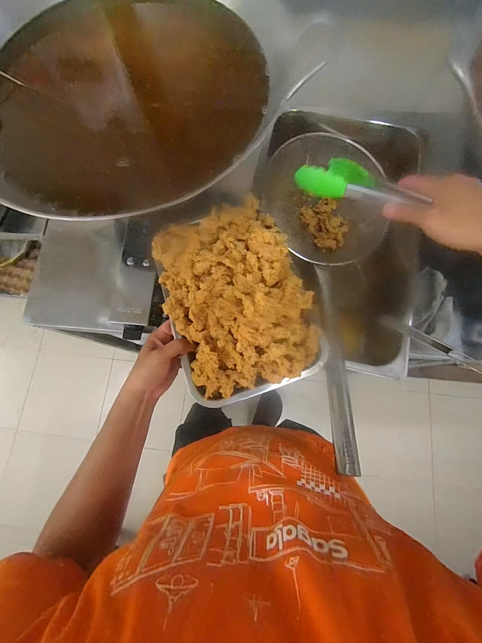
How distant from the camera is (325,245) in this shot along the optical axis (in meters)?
0.653

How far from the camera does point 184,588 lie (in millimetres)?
221

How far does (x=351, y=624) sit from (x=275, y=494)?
11.5 centimetres

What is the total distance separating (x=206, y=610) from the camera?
21.0 centimetres

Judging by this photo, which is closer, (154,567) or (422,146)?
(154,567)

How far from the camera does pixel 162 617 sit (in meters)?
0.203

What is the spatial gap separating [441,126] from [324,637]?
0.769 m

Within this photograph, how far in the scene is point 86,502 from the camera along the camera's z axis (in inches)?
14.71

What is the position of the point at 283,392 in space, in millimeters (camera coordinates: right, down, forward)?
(217, 349, 1452)

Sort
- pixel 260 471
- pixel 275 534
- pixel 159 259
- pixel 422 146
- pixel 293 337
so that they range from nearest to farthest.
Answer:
pixel 275 534
pixel 260 471
pixel 293 337
pixel 159 259
pixel 422 146

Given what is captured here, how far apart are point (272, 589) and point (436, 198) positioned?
0.398 metres

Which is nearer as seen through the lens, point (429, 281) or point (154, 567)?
point (154, 567)

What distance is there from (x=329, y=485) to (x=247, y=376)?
0.158 metres

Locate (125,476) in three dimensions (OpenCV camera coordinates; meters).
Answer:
(-0.159, 0.210, 0.401)

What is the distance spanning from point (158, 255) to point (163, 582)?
0.385 metres

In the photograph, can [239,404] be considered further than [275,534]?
Yes

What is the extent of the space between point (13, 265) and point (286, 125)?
142.2 cm

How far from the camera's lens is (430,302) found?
606 mm

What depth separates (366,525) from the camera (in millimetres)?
279

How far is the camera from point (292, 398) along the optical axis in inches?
56.19

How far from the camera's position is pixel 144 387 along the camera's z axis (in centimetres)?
41.0

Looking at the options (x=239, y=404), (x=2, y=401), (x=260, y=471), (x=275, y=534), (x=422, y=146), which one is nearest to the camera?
(x=275, y=534)

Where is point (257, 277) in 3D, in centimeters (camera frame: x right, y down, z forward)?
(2.3, -6.3, 39.2)
